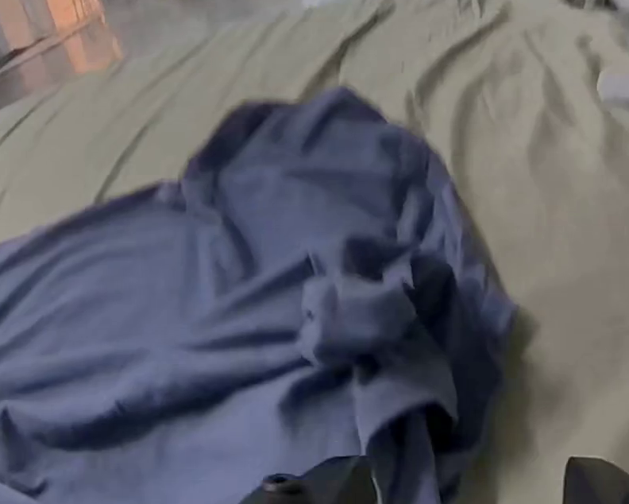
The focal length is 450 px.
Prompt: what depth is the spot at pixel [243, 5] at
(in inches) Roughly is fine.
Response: 133 inches.

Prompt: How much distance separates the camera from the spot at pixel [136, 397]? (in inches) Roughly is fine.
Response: 10 inches.

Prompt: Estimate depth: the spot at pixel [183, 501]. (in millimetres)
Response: 211 millimetres.

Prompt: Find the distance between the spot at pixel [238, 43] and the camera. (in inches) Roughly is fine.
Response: 28 inches.

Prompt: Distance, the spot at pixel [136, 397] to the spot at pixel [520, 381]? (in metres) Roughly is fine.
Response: 0.22 metres.

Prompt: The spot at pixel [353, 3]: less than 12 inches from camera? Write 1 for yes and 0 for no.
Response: 0

